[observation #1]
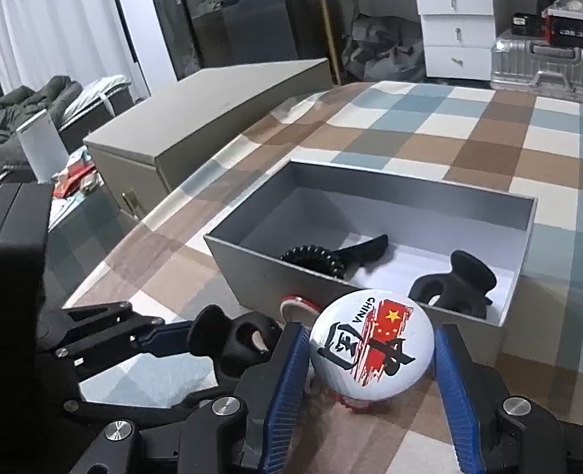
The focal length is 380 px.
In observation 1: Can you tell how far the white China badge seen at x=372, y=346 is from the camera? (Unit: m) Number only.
0.112
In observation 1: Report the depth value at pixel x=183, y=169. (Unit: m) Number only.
0.487
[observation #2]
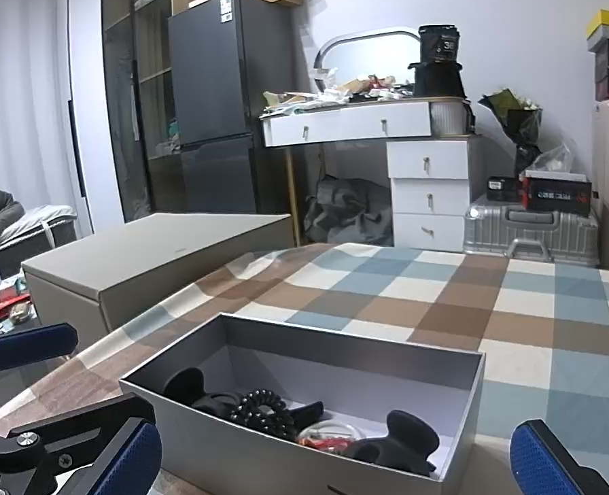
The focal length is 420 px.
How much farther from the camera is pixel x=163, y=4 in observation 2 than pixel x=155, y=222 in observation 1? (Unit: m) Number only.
1.804
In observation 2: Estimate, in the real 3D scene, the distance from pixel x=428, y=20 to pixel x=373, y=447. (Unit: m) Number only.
2.149
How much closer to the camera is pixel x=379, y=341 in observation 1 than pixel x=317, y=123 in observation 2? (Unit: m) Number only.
1.715
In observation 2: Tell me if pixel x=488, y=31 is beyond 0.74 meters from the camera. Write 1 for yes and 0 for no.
1
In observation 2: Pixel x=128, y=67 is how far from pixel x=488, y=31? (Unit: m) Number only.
2.175
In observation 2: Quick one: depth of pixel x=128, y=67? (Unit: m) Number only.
2.454
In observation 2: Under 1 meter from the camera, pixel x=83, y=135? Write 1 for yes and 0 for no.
0
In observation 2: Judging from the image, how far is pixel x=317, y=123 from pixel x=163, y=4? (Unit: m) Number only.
1.422
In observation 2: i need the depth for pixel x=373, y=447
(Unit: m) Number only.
0.191
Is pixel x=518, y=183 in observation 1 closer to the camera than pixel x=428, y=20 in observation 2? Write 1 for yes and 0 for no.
1
